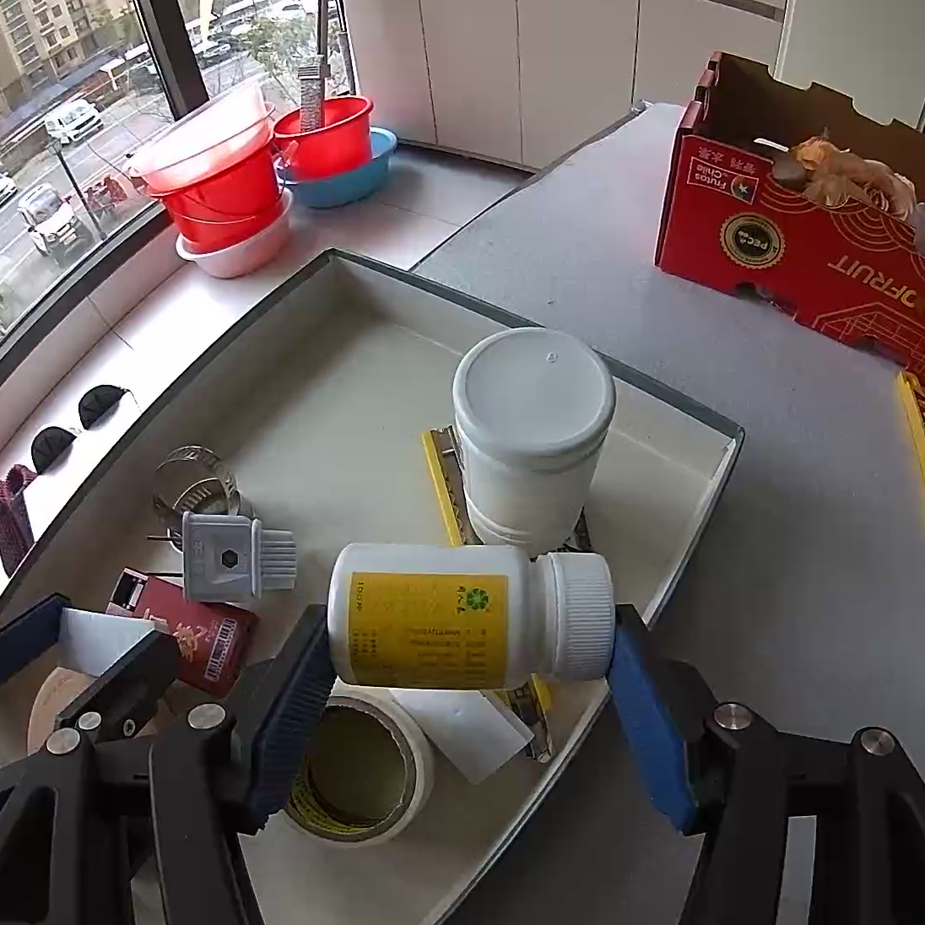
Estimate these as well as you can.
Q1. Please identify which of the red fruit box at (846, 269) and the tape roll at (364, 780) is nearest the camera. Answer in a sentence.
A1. Looking at the red fruit box at (846, 269) and the tape roll at (364, 780), the camera sits closer to the tape roll.

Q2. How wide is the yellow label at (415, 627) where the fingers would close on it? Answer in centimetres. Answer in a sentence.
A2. Width-wise, the yellow label at (415, 627) comes in at 3.2 cm.

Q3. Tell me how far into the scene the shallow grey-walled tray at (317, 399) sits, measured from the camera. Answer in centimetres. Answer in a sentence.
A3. The shallow grey-walled tray at (317, 399) appears at a camera distance of 22.4 cm.

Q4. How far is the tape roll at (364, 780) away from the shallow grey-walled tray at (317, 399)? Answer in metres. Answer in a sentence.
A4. The straight-line distance between the tape roll at (364, 780) and the shallow grey-walled tray at (317, 399) is 0.158 m.

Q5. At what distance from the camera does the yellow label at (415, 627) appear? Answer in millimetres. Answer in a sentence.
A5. The z-distance from the camera to the yellow label at (415, 627) is 100 mm.

